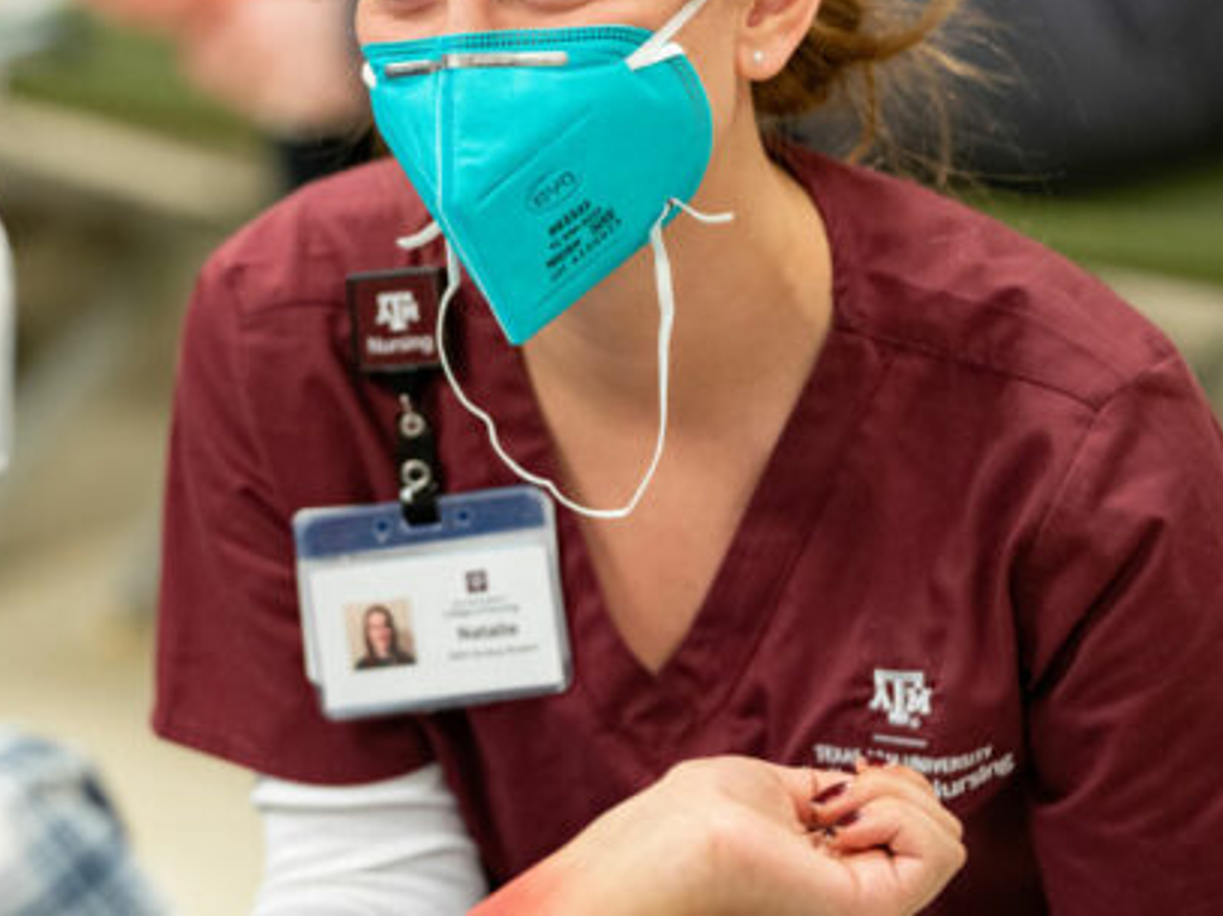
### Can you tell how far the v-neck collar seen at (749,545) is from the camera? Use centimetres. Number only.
123.1

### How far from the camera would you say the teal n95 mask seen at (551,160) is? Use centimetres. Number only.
118.1

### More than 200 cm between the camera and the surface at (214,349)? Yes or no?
No.

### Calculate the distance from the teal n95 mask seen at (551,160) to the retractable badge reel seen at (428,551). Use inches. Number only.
6.9

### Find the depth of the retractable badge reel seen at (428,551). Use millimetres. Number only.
1262

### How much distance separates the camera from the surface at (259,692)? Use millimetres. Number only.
1286

